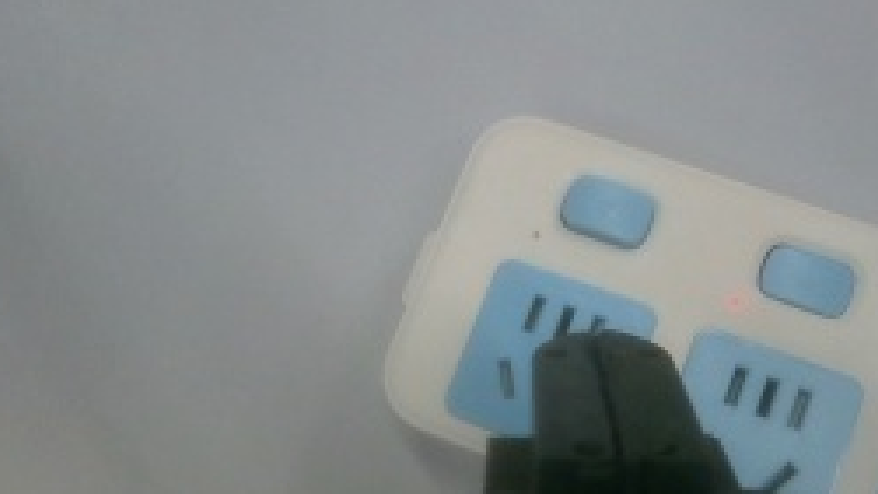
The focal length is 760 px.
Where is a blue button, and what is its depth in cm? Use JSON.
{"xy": [606, 211], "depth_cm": 15.8}
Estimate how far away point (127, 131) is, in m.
0.20
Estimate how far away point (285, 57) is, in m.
0.20
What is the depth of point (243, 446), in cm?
18.5
